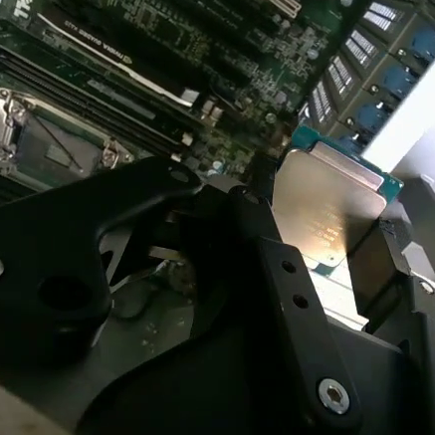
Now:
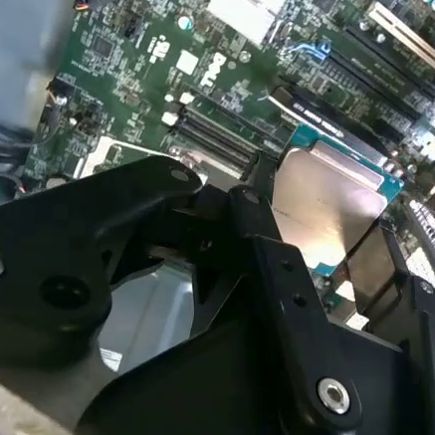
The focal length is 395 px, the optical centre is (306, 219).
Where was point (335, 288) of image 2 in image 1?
hidden
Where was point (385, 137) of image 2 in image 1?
[233, 81]
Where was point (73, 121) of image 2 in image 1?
out of view
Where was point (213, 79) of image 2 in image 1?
[27, 9]
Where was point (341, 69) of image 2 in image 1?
[168, 0]
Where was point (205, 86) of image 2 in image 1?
[20, 17]
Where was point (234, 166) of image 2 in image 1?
[73, 113]
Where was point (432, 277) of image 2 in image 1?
hidden
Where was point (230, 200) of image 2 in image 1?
on the gripper
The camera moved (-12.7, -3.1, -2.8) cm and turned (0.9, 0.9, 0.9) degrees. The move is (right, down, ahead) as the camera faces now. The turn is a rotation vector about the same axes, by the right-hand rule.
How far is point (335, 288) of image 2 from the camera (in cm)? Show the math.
In image 1: hidden, so can't triangulate
Estimated depth ~ 37.7 cm
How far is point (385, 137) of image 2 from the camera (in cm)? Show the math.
In image 1: (233, 81)
Lens distortion: small
Without the rotation = (233, 81) rotated by (-0.9, -0.9, -0.9) degrees = (225, 89)
Disparity in x = 225 - 385 = -160 px
Pixels from centre = 225 - 306 = -81 px
Depth = (focal length * move right - pixels from centre * move ahead) / disparity = (395 * (-12.7) - (-81) * (-2.8)) / (-160) = (-5016.5 - 226.8) / (-160) = -5243.3 / (-160) = 32.8 cm
